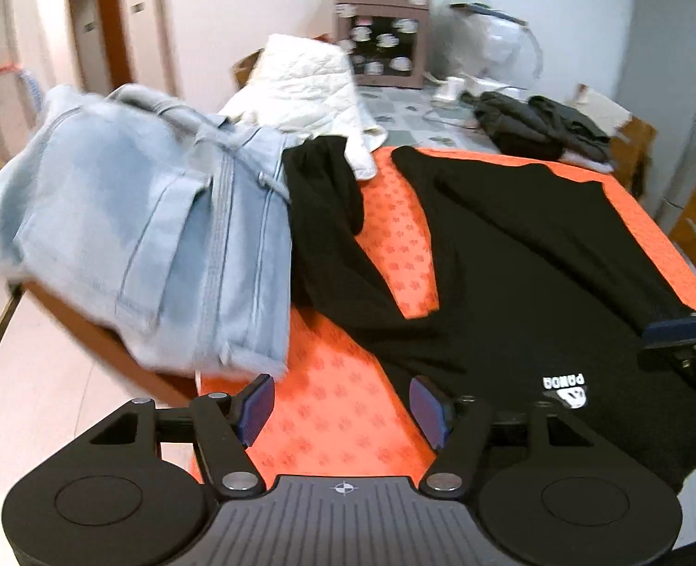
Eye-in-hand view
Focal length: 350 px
[request] Guess how far pixel (121, 171) is from the lens.
[reply] 22.8 centimeters, roughly.
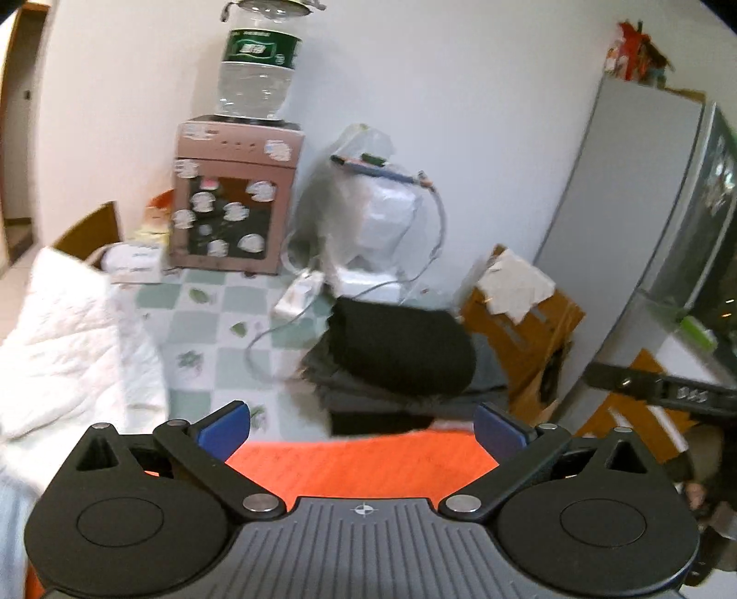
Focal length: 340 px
[request] Guess how far pixel (605, 424) is from the lens.
[reply] 90.3 centimeters, roughly.
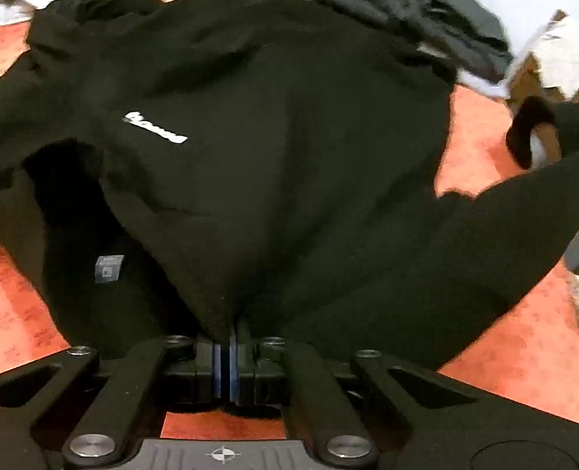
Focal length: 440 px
[request] Guess how far pixel (409, 419) is from the lens.
[reply] 7.0 centimeters, roughly.
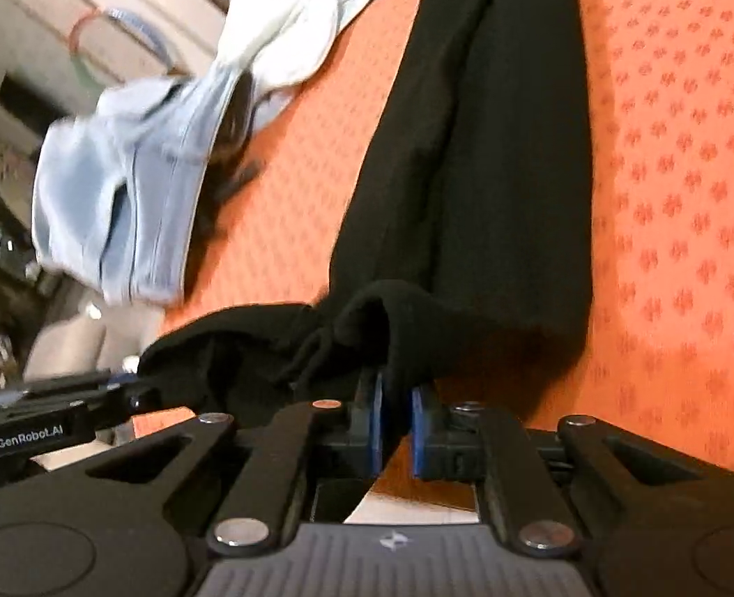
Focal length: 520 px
[request] Guess how far pixel (700, 214) is from the lens.
[reply] 24.3 centimeters, roughly.
